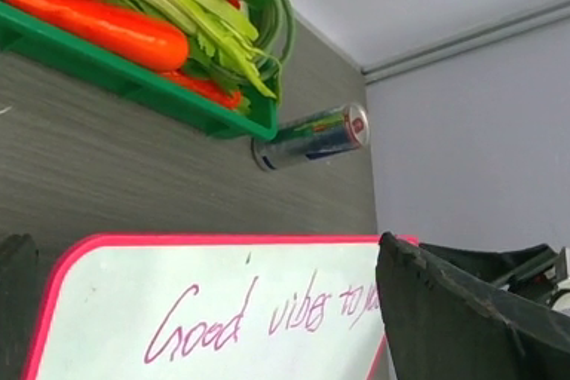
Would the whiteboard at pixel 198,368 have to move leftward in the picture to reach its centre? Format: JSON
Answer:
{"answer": "no"}
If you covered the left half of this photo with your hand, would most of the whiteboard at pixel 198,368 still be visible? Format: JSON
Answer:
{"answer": "no"}
